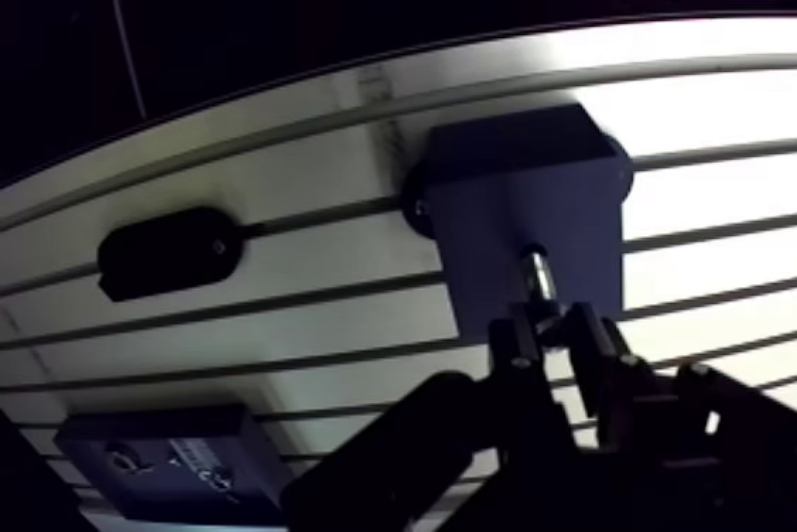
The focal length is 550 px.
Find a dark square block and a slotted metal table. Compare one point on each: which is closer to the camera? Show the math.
Dark square block: pixel (526, 191), depth ≈ 20.1 cm
Slotted metal table: pixel (763, 126), depth ≈ 25.3 cm
Depths: 20.1 < 25.3
Answer: dark square block
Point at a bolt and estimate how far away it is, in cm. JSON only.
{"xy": [537, 279], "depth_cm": 19.6}
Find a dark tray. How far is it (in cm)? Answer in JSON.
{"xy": [156, 452], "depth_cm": 39.7}
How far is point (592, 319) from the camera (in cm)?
16.1
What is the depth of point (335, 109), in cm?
25.1
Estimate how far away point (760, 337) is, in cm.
33.8
